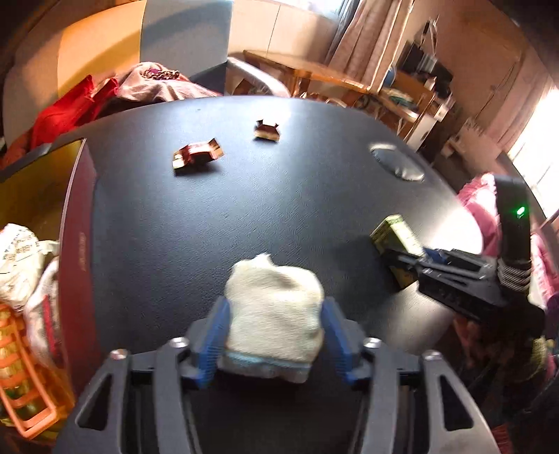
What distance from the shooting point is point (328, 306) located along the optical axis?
0.105 meters

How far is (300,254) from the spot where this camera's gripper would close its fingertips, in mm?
73

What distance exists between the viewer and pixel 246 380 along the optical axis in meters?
0.126

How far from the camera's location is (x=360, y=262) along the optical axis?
20.7 cm

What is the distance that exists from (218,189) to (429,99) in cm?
204.6

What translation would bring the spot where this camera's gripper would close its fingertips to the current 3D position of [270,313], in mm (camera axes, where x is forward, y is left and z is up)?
(-17, 2, -4)

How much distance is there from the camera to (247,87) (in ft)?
3.336

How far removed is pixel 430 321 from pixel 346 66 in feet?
5.163

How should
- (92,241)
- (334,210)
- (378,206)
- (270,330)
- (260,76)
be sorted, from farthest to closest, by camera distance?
(260,76)
(378,206)
(334,210)
(92,241)
(270,330)

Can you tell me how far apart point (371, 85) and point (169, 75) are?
4.191 feet

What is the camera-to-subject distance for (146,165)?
213 mm

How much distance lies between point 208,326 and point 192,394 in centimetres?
7.5

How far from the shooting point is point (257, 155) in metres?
0.265

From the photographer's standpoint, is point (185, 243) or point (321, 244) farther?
point (321, 244)

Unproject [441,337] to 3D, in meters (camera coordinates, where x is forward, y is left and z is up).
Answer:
(0.178, -0.195, -0.110)

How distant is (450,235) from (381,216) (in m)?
0.178

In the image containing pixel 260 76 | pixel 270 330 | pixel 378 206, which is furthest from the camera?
pixel 260 76

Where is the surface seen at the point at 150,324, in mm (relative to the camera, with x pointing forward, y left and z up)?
(130, 91, -59)

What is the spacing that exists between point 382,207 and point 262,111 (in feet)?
0.910

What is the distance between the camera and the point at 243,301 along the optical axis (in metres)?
0.119

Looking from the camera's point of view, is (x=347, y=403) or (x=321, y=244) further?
(x=321, y=244)

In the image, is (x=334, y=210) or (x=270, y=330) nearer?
(x=270, y=330)

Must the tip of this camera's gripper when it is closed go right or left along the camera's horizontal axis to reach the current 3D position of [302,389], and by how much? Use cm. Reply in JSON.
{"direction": "right", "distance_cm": 2.0}

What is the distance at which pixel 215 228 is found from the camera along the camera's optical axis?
18.8cm

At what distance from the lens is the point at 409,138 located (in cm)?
152.0

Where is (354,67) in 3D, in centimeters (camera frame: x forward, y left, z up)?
(101.5, -53.9, 119.8)

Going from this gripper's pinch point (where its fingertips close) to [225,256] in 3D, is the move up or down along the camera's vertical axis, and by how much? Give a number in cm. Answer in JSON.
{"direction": "up", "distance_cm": 2.5}
